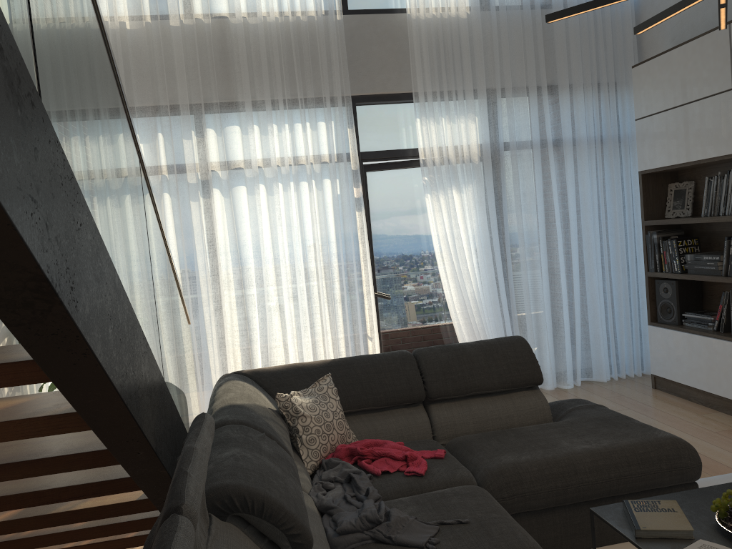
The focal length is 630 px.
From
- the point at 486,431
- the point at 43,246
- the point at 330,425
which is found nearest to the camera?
the point at 43,246

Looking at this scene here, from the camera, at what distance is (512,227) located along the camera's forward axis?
511 centimetres

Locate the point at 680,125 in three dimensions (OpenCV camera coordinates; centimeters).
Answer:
(215, -102, 434)

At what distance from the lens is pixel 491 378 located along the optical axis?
330 centimetres

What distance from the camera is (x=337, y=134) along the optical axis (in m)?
4.76

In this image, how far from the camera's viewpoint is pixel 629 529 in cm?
213

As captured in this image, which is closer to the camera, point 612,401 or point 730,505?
point 730,505

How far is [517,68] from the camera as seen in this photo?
4974 mm

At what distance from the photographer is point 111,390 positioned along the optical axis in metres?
1.27

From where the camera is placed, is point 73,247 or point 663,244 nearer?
point 73,247

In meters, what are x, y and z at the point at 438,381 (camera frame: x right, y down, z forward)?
(0.37, 0.55, 3.26)

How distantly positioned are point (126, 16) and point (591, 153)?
3.66 meters

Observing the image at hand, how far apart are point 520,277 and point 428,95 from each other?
161 cm

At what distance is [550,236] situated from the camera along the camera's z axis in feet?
16.9

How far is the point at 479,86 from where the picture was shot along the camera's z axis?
16.1 ft

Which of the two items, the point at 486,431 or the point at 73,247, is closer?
the point at 73,247

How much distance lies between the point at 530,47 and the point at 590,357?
2.57 meters

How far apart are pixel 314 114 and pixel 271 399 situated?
2452 millimetres

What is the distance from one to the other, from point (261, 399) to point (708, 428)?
288cm

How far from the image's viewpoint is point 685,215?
4722 millimetres

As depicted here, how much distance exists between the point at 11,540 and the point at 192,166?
2.75 metres

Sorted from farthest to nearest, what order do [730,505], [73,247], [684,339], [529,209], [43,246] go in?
[529,209], [684,339], [730,505], [73,247], [43,246]

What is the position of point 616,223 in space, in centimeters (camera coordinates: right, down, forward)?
(205, -42, 518)
